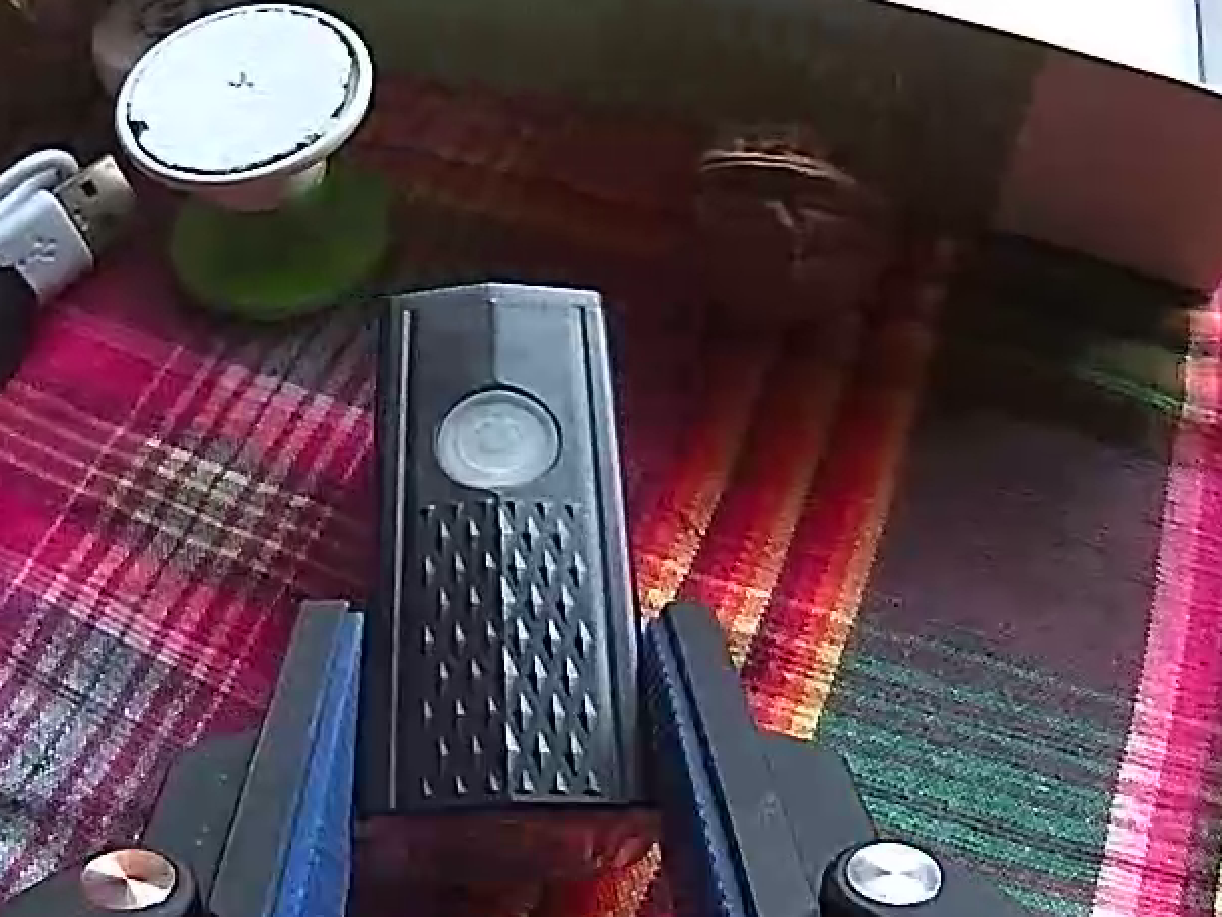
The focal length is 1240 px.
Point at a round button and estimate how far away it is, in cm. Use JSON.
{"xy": [499, 439], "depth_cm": 12.5}
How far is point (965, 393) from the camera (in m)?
0.15
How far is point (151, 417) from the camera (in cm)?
16.2
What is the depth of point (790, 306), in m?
0.15
